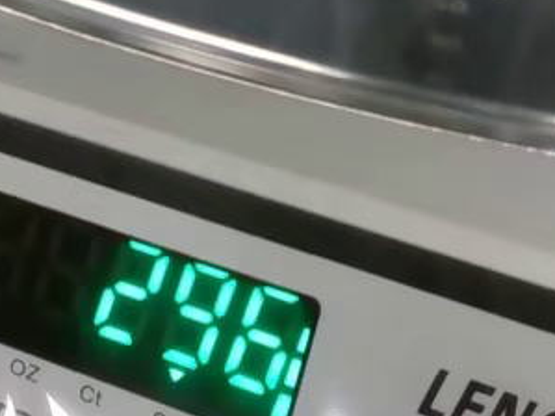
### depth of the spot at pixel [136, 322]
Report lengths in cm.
Roughly 18.3 centimetres

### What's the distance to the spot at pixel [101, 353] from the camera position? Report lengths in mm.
Roughly 186 millimetres

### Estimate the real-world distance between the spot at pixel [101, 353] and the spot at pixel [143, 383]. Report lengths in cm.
Roughly 0.9 centimetres

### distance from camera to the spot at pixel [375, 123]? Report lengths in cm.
Roughly 17.0 centimetres

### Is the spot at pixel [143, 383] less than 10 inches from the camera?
Yes

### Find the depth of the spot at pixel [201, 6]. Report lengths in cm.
Roughly 16.6 centimetres

